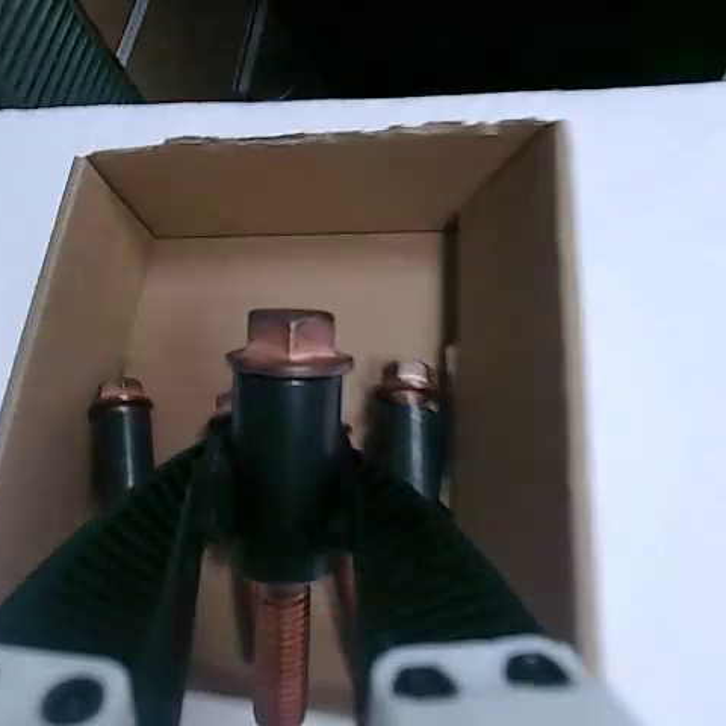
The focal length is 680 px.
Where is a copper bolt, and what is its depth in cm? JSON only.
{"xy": [280, 696], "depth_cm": 13.8}
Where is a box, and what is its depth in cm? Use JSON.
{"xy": [424, 233], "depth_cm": 25.0}
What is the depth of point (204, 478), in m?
0.12
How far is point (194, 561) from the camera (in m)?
0.11
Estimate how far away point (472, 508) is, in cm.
18.6
